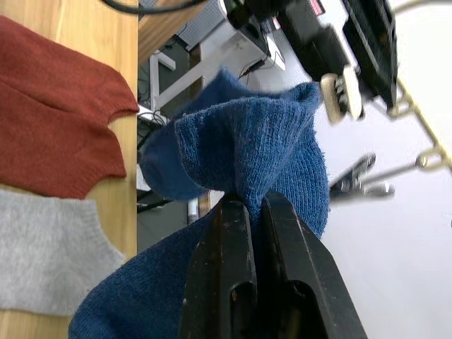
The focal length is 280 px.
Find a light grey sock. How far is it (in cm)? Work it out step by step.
Location: (57, 253)
Endpoints: (51, 314), (64, 199)
Size in pixels = √((64 - 51)² + (314 - 199)²) = 116 px
Actual size ≈ 9.4 cm
Depth = focal length × actual size / size in pixels = 280 × 9.4 / 116 = 22.7 cm
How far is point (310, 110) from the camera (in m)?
0.101
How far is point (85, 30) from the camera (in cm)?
35.1
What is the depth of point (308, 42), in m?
0.156
